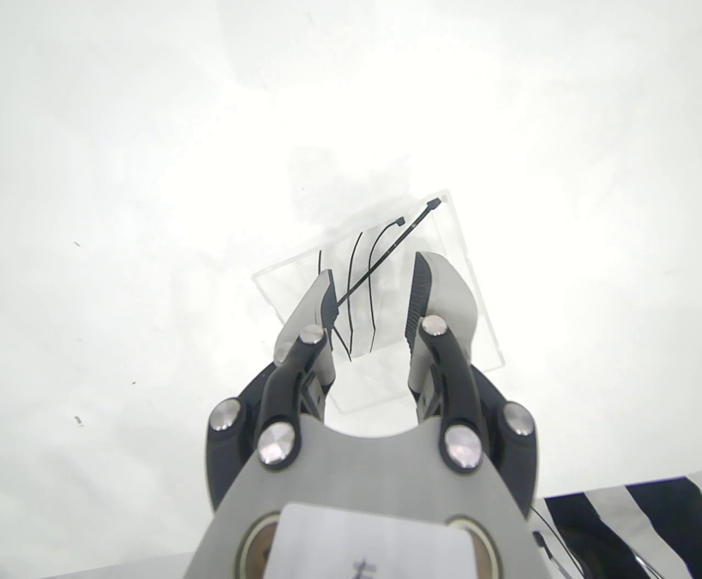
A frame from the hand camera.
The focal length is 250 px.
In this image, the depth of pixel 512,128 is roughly 12cm.
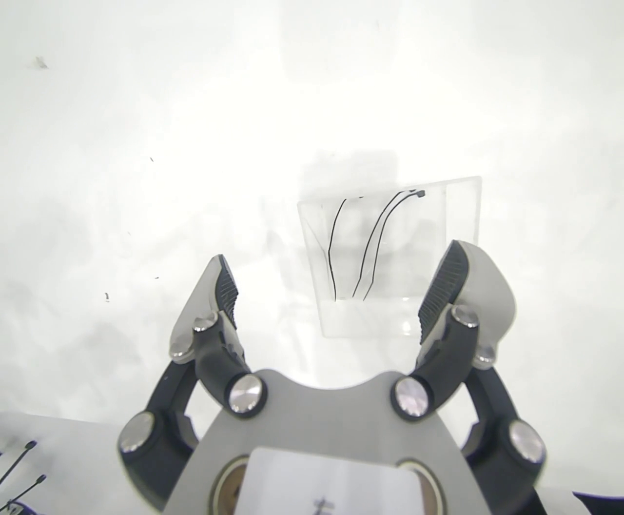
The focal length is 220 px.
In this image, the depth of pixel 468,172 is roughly 14cm.
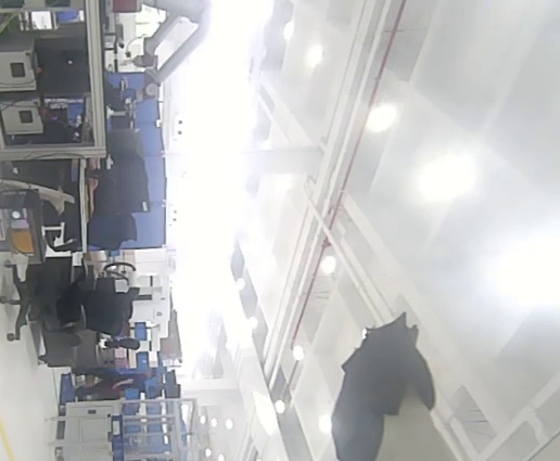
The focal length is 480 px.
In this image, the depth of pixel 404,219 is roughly 560cm.
